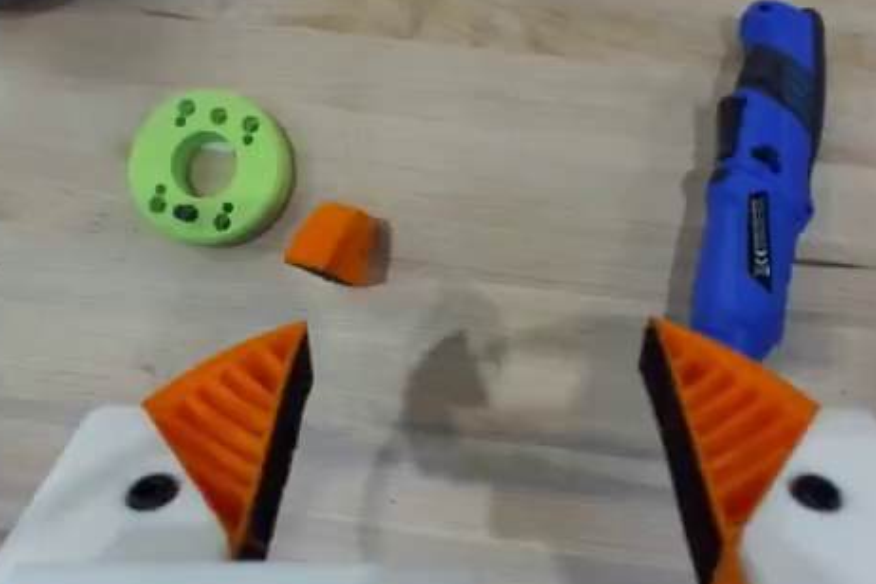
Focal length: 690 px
Query: In this picture, how far from the camera is the small orange plastic fin at 330,249 in centimeters? Format: JSON
Result: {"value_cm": 32.4}
Query: What's the actual width across the green disc in centimeters? Format: JSON
Result: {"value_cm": 9.2}
Query: Camera distance of the green disc in centimeters? Format: JSON
Result: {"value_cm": 39.0}
